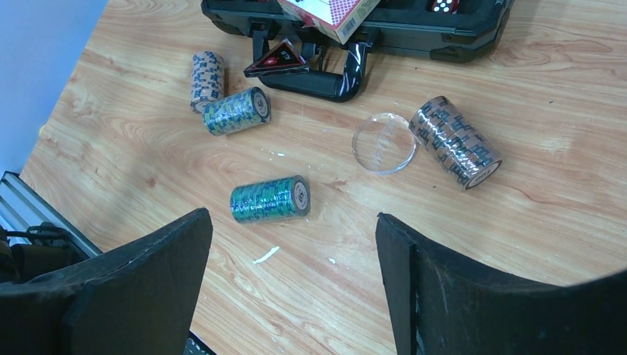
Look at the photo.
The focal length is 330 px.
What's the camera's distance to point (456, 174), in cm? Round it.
It's 25 centimetres away.
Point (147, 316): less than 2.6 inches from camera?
No.
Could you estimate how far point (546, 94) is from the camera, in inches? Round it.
10 inches or so.
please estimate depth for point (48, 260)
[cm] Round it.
Roughly 42 centimetres.
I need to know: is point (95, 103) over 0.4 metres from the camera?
Yes.
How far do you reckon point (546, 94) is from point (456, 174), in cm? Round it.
Looks like 10 centimetres.
